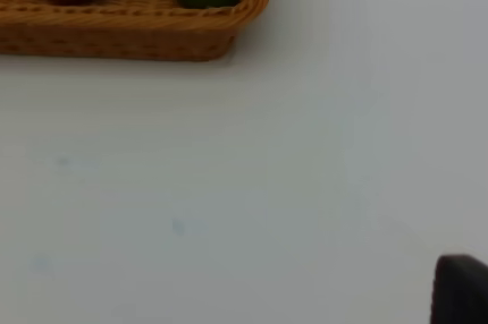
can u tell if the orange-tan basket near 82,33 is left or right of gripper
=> left
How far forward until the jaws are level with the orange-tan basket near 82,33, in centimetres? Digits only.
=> 42.0
